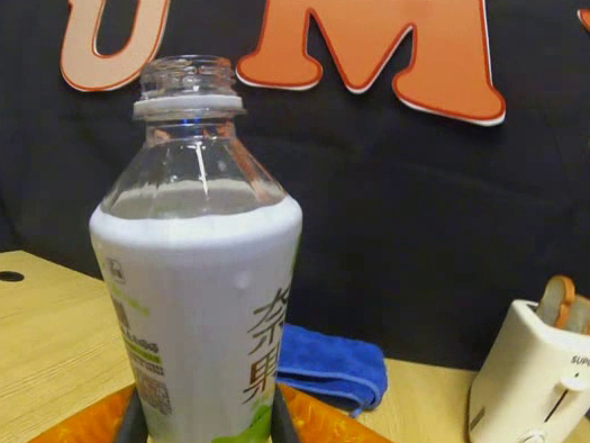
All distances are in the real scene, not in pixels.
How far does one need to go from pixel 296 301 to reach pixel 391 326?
0.478ft

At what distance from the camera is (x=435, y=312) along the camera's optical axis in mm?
472

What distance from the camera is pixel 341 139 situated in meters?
0.468

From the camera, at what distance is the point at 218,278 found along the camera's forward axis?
83 millimetres

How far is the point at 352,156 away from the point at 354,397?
0.324 meters

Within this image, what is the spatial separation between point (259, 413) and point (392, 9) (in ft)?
1.781

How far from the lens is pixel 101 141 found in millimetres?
527

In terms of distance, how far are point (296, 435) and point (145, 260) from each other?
0.087 m

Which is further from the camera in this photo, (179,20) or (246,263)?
(179,20)

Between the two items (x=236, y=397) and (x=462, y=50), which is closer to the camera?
(x=236, y=397)

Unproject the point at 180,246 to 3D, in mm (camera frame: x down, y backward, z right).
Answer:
(6, -77, -25)

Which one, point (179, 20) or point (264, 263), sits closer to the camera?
point (264, 263)

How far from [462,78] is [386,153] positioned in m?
0.165

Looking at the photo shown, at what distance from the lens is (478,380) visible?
392 millimetres

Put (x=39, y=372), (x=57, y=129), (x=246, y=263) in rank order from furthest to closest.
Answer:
(x=57, y=129), (x=39, y=372), (x=246, y=263)

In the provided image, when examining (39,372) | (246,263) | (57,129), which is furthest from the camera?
(57,129)

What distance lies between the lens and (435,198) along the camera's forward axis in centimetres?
45.0

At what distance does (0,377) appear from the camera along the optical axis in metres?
0.209

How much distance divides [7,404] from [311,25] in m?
0.603

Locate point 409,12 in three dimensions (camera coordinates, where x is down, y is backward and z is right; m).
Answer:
(-0.327, -0.418, 0.184)

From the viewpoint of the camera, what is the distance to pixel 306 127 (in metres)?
0.474

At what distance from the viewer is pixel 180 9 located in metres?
0.479

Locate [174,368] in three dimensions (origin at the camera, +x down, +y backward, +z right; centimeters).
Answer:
(4.7, -9.0, -3.2)
